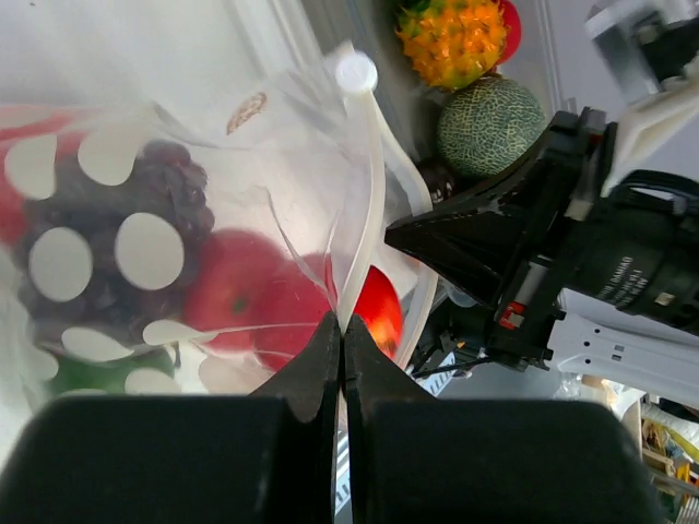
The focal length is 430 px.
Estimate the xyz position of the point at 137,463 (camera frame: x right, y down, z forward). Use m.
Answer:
(-0.015, 0.014, 0.030)

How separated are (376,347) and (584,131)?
6.48 inches

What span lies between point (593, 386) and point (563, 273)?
2.742 feet

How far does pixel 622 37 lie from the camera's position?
15.3 cm

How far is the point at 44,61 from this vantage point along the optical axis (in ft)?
0.906

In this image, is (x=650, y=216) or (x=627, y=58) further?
(x=650, y=216)

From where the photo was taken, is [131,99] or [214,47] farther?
[214,47]

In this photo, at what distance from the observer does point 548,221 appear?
20.1 centimetres

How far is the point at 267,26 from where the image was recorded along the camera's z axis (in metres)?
0.372

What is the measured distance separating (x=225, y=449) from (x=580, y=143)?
0.211 metres

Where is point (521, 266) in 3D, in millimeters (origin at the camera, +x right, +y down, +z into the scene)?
(85, 0, 212)

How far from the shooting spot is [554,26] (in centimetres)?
51.9

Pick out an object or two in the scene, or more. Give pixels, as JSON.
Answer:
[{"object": "zipper strip", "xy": [374, 197]}]

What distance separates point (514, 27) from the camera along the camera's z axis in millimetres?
477

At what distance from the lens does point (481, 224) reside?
22.9 centimetres

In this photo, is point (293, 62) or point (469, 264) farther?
point (293, 62)

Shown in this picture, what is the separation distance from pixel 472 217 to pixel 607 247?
0.065 meters

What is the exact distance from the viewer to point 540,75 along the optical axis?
540 millimetres
